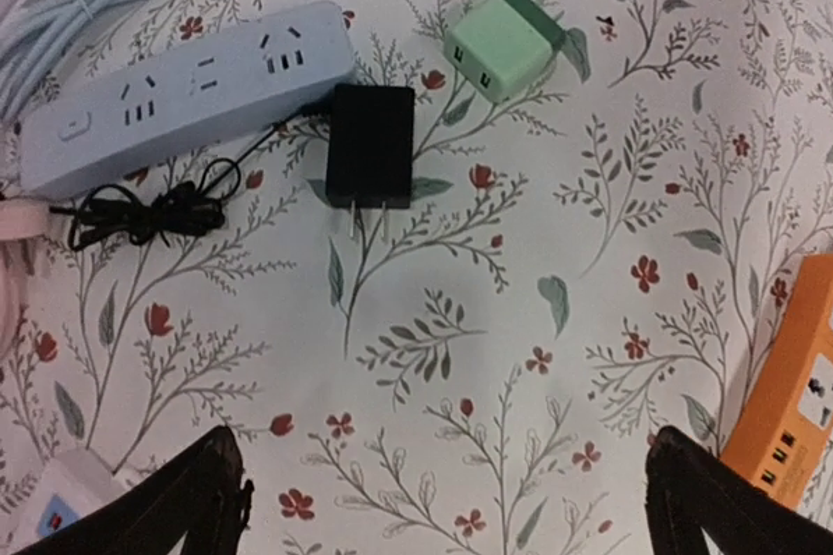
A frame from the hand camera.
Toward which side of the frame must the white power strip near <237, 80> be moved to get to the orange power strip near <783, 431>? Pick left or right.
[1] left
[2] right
2
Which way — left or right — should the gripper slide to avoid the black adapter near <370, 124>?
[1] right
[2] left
1
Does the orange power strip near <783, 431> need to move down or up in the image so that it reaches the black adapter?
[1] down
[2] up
2
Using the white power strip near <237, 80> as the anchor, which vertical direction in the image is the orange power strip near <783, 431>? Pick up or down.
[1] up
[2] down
2
